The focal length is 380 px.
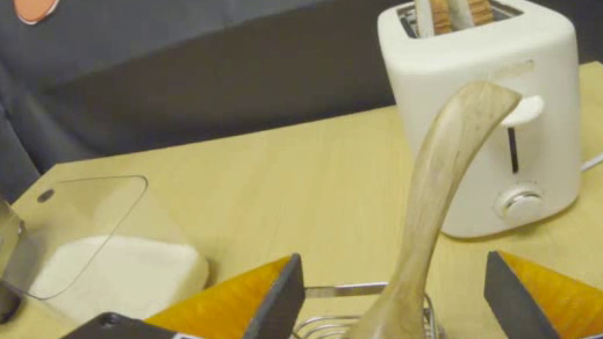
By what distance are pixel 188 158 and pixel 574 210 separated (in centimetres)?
51.3

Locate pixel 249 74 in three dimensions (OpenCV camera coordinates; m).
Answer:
(-0.076, -0.147, 0.517)

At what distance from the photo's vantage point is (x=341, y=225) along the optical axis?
32.7 centimetres

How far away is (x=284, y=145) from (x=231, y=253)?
0.20 meters

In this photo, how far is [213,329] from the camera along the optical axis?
0.333ft

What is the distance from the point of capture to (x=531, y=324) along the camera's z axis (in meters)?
0.09

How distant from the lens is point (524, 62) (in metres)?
0.17

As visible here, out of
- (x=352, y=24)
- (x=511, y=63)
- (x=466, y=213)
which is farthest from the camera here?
(x=352, y=24)

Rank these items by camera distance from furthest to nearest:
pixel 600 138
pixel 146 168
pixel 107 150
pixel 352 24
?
pixel 107 150, pixel 146 168, pixel 352 24, pixel 600 138

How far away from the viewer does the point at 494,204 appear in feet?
0.73

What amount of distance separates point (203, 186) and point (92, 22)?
409mm

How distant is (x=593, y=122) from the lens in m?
0.29

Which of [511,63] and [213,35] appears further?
[213,35]

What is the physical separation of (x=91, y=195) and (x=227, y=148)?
0.817ft

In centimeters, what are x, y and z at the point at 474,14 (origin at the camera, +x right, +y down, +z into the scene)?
(12.0, -12.5, 23.0)

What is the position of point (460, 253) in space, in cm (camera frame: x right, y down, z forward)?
(10.9, 7.0, 24.7)

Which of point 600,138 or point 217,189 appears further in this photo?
point 217,189

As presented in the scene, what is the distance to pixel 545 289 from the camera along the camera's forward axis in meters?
0.10

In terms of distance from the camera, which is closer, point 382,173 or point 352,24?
point 382,173

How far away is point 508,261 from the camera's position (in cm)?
12.4

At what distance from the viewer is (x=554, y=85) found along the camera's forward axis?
0.577 feet

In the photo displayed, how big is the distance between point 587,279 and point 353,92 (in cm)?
38.5

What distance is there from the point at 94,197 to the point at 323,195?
0.24 m
